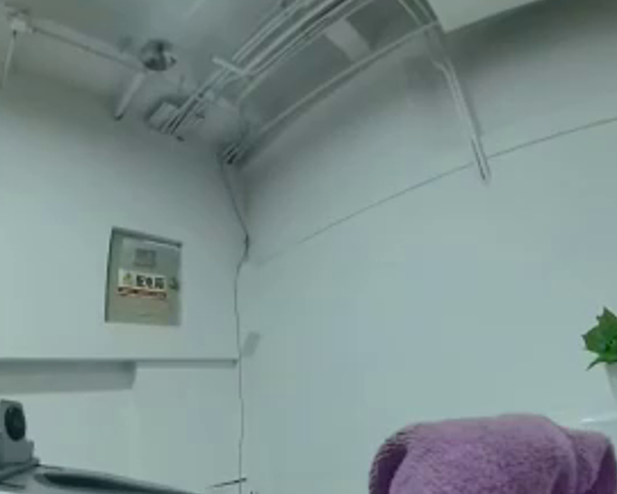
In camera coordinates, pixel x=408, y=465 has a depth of 0.08 m.
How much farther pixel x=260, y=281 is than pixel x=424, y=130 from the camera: 0.66 m.
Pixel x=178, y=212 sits 2.48 m from the camera.
